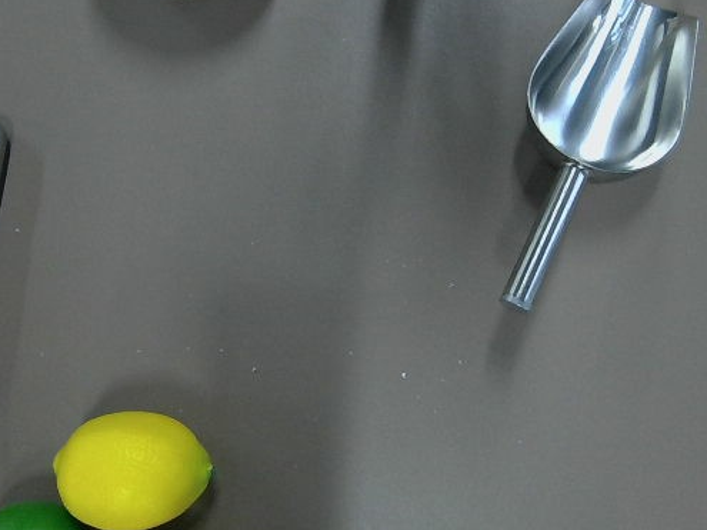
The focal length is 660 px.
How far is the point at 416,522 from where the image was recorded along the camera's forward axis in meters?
0.417

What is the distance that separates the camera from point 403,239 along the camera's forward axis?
0.437 m

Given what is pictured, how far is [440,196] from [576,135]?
9.4cm

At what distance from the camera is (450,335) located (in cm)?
42.9

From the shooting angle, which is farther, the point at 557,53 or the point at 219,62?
the point at 219,62

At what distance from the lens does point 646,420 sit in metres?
0.415

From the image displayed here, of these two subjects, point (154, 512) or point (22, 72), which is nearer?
point (154, 512)

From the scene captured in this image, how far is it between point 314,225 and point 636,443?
24.7 cm

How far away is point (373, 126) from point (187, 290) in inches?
6.56

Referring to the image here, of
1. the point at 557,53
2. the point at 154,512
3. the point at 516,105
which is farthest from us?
the point at 516,105

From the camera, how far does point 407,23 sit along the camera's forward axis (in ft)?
1.488

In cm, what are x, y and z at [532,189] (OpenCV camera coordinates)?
(11.9, -5.0, 43.5)

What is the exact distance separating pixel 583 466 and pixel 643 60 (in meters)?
0.264

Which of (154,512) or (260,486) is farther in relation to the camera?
(260,486)

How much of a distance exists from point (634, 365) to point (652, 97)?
0.171 m

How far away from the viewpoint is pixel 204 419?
1.420ft

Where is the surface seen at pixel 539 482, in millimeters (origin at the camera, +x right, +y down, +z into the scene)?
(116, 136, 415)

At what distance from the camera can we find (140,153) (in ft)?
1.494

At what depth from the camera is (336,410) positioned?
1.404 feet

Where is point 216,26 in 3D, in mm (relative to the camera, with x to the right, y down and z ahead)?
(-97, -168, 462)

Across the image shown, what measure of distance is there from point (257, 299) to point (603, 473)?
24.5 centimetres

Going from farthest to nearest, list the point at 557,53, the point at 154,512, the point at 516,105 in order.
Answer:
the point at 516,105, the point at 557,53, the point at 154,512

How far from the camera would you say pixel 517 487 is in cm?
41.6
